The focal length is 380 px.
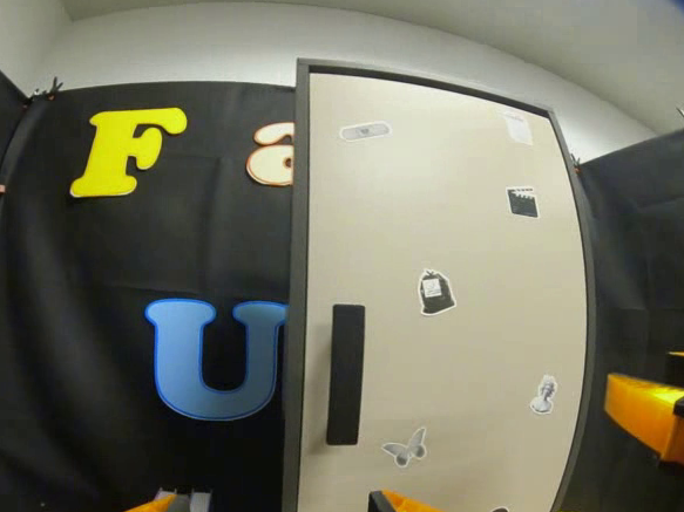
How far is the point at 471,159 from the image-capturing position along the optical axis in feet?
1.437

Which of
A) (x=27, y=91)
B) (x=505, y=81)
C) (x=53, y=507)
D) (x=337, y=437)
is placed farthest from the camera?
(x=505, y=81)

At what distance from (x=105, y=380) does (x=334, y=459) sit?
25.25 inches

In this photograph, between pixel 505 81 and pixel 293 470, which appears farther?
pixel 505 81

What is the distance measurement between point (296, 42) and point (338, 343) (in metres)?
1.162

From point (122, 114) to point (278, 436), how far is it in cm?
102.2

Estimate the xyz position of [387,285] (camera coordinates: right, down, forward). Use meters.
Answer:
(0.047, 0.033, 0.385)

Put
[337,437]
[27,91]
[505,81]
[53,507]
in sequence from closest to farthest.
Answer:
[337,437] → [53,507] → [27,91] → [505,81]

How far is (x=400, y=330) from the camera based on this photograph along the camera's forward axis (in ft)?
1.232

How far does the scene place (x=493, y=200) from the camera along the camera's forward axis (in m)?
0.426

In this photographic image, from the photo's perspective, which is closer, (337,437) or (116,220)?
(337,437)

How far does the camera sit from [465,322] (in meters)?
0.386

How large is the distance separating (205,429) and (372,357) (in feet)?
1.934

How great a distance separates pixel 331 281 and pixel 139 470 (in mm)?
753

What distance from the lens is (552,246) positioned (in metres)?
0.418

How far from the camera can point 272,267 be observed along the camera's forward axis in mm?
855

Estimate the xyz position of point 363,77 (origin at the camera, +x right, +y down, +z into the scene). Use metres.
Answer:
(0.037, -0.275, 0.460)

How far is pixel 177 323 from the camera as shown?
0.765 m

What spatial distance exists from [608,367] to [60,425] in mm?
1586

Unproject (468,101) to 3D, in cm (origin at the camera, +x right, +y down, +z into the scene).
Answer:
(18.1, -25.1, 47.0)

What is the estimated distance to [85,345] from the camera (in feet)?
2.281

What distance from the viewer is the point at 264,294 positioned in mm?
834

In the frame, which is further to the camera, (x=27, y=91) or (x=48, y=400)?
(x=27, y=91)
